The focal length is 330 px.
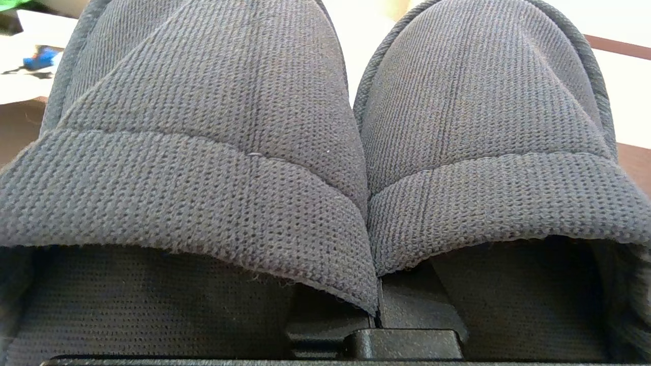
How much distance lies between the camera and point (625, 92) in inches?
23.22

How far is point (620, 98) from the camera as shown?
1.950 feet

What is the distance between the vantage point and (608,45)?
556 mm
